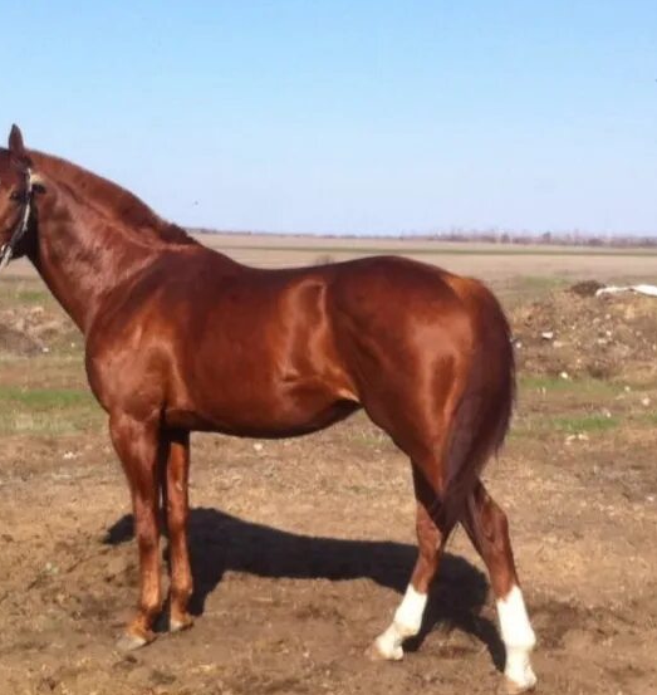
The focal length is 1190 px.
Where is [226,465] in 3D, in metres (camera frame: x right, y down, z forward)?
(-0.95, 1.10, 11.18)

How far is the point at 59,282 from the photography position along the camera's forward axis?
6799mm

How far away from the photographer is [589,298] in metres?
22.9

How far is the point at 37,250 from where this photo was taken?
6.78m

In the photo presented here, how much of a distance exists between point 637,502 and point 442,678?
15.0 feet

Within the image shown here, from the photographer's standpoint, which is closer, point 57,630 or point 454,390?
point 454,390

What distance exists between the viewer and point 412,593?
5940 mm

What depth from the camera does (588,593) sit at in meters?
7.23

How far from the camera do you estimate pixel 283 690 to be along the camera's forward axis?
5654 millimetres

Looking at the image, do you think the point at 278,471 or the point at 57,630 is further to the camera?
the point at 278,471

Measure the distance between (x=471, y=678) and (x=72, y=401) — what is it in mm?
10216

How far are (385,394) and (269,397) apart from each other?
27.5 inches

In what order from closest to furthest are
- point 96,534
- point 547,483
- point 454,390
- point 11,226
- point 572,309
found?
point 454,390 < point 11,226 < point 96,534 < point 547,483 < point 572,309

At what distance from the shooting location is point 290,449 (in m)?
12.1

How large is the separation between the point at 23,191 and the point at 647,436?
28.4 ft

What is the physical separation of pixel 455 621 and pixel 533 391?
10.5m

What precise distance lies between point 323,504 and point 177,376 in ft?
11.3

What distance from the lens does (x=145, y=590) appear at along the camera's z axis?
6424 millimetres

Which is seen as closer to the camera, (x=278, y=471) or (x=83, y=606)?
(x=83, y=606)

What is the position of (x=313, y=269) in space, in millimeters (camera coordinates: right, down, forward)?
(-77, -399, 6108)

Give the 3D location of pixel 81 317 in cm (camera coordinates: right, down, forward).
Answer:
(-142, -17, 681)

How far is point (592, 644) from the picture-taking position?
6286 mm

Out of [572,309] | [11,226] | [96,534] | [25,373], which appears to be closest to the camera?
[11,226]
